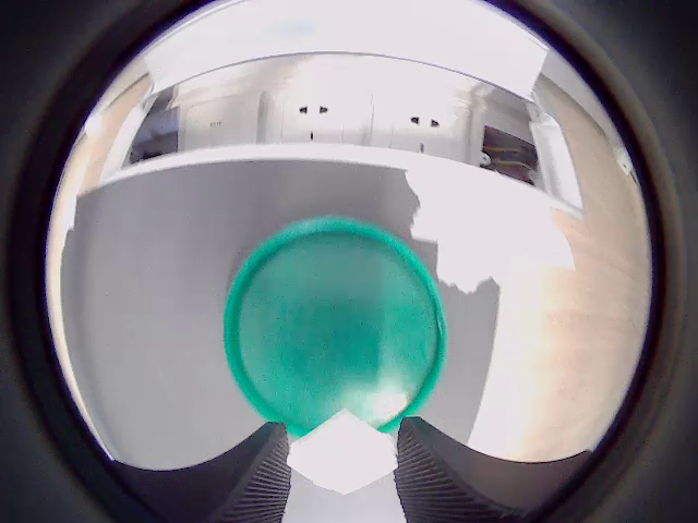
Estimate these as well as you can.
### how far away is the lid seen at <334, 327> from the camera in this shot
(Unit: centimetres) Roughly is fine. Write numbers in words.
eleven centimetres

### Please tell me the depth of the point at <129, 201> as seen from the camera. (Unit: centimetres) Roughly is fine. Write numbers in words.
twelve centimetres

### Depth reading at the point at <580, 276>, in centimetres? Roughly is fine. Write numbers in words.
eleven centimetres

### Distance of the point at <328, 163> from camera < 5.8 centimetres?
no

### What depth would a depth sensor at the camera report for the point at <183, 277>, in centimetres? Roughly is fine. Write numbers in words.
twelve centimetres

